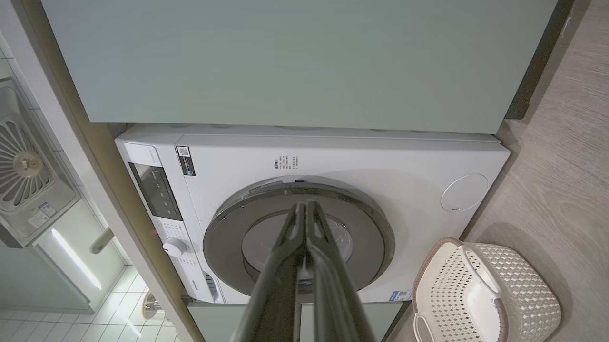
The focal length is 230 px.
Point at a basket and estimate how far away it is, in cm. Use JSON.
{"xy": [496, 283], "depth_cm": 38.7}
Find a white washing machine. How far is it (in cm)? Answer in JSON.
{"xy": [398, 183], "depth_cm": 50.3}
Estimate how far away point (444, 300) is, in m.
0.617
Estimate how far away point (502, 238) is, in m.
0.519
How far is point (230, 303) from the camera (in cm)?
77.7
